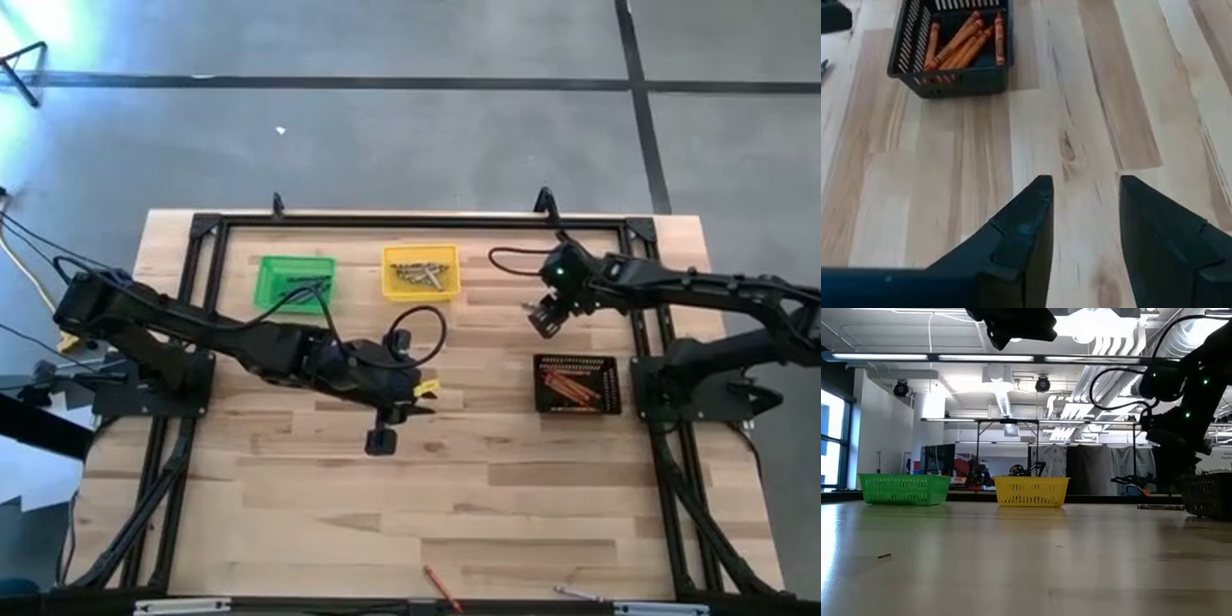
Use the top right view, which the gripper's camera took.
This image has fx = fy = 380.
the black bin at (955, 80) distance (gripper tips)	27 cm.
